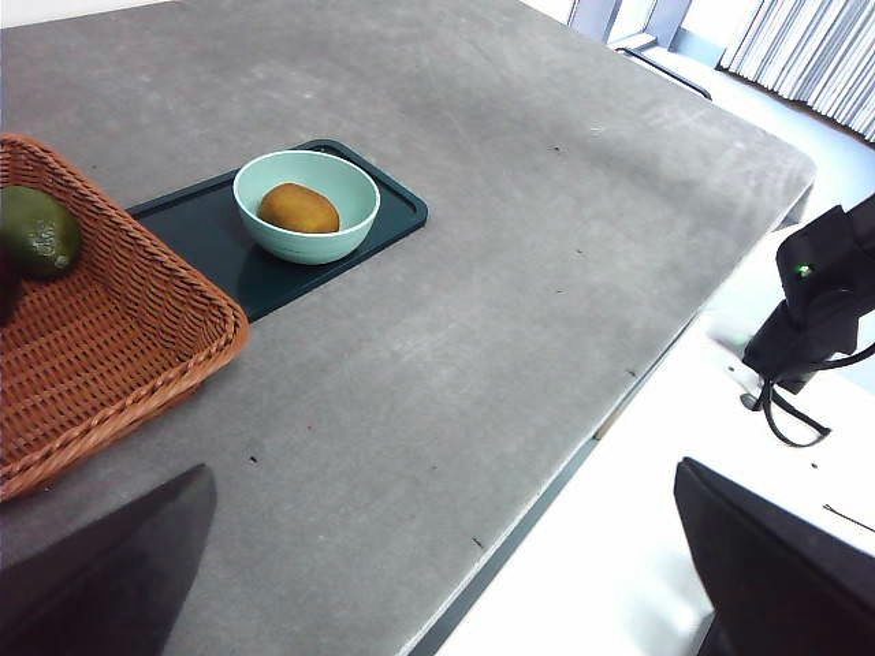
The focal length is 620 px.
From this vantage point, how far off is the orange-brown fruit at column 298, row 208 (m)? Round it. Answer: Around 0.53 m.
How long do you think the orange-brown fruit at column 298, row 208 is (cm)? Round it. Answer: Around 7 cm.
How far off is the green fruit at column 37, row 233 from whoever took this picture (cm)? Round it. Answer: Around 43 cm.
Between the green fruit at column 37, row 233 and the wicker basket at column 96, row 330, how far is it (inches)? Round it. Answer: Around 3 in.
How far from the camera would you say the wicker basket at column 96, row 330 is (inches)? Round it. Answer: Around 18 in.
